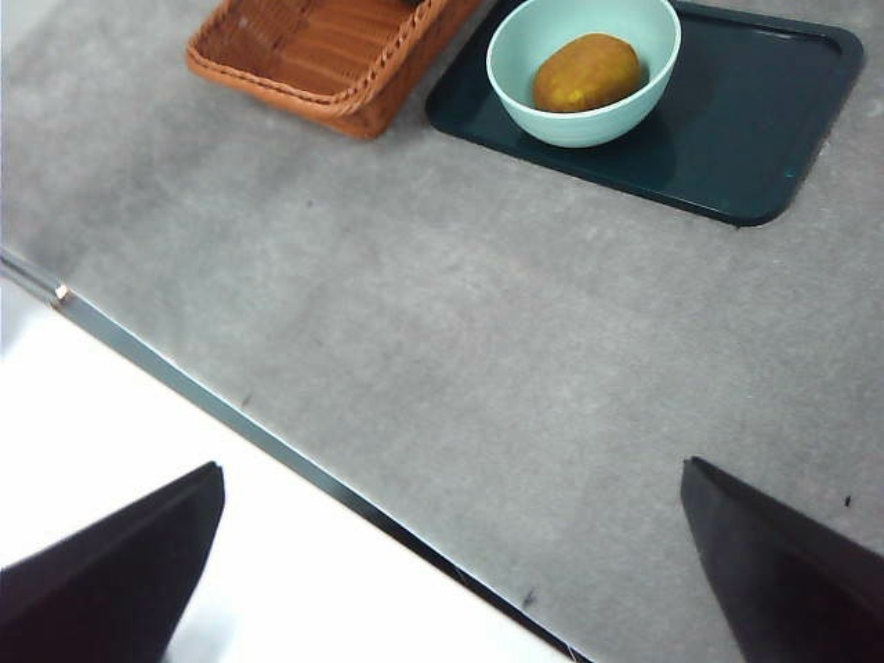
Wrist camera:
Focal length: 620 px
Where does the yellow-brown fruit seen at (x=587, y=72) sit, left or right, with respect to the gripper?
right
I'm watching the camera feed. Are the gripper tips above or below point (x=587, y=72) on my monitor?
below
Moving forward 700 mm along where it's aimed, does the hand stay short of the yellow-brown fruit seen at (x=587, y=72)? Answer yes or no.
no
